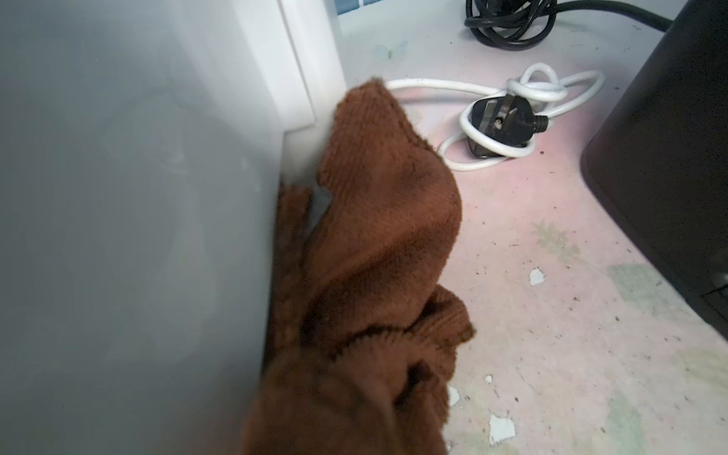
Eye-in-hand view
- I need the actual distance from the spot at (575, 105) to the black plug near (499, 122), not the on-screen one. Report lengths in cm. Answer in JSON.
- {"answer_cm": 8.2}
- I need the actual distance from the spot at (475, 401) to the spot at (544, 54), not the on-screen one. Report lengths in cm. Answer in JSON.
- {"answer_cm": 30.0}
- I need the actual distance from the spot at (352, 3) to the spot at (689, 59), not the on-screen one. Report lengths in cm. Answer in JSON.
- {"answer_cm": 39.2}
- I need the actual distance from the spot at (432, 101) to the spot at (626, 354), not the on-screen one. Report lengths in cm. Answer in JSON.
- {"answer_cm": 23.5}
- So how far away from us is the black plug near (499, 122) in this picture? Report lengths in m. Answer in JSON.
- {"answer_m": 0.209}
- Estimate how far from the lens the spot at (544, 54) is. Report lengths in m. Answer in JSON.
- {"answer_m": 0.279}
